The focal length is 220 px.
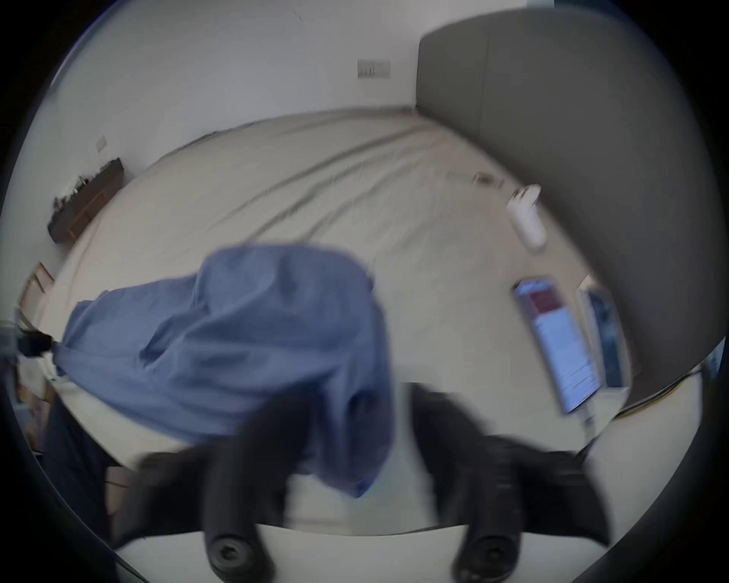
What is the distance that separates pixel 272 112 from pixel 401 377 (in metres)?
1.45

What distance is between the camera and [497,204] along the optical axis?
1.129ft

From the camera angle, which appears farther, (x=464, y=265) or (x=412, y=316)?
(x=464, y=265)

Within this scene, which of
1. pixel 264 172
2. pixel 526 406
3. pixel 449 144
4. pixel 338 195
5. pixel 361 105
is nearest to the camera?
pixel 526 406

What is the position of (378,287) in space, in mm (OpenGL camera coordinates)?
(15, 5, -229)

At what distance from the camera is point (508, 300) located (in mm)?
226

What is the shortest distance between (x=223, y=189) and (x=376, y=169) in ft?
1.08

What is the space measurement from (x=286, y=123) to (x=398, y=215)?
0.90 metres

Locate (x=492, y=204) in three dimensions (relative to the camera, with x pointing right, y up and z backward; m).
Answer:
(0.244, 0.168, -0.344)

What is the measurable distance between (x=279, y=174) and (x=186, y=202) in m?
0.23

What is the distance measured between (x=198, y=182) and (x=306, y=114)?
86.5 cm

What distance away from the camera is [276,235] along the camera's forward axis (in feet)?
0.89

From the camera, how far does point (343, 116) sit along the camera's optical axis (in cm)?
79.5

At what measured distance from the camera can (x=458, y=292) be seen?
0.756ft

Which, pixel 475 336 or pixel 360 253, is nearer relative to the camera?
pixel 475 336

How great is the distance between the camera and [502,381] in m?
0.17

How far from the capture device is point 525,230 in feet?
0.94

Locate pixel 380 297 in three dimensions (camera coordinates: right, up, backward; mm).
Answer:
(16, -6, -222)

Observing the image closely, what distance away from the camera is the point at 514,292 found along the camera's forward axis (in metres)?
0.23

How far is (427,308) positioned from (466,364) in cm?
7.0

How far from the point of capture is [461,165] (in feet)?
1.45

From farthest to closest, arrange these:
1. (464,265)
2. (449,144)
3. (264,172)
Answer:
(449,144) > (264,172) > (464,265)
